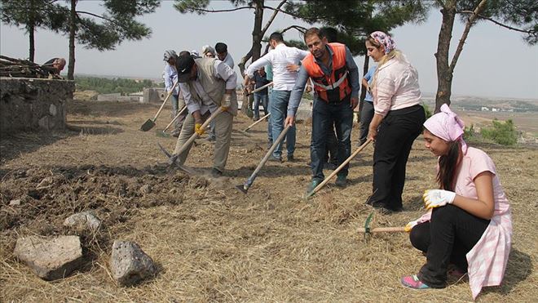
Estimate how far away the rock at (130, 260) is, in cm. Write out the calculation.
Edges: (109, 264), (156, 264)
Physical size ≈ 27.8 cm
Size in the image = 156 − 109 = 47 px
Focal length ≈ 480 px
Distance = focal length × physical size ÷ size in the image = 480 × 27.8 ÷ 47 = 283.9 cm
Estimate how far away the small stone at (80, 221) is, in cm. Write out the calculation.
Edges: (64, 219), (101, 224)
Physical size ≈ 25.3 cm
Size in the image = √((101 − 64)² + (224 − 219)²) = 37 px
Distance = focal length × physical size ÷ size in the image = 480 × 25.3 ÷ 37 = 328.2 cm
